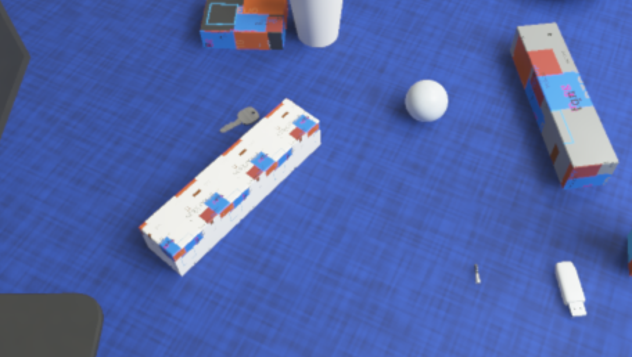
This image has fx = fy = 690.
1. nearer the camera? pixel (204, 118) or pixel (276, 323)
pixel (276, 323)
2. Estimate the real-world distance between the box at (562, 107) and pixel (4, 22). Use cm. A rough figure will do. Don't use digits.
fifty-one centimetres
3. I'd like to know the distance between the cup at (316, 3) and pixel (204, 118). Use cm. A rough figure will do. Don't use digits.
seventeen centimetres
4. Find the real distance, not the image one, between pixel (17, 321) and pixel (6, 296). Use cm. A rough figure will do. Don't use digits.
three centimetres
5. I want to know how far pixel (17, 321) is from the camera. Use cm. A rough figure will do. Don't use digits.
sixty centimetres
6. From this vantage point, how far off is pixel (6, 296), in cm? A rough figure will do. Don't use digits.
sixty-one centimetres
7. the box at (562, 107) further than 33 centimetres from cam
yes
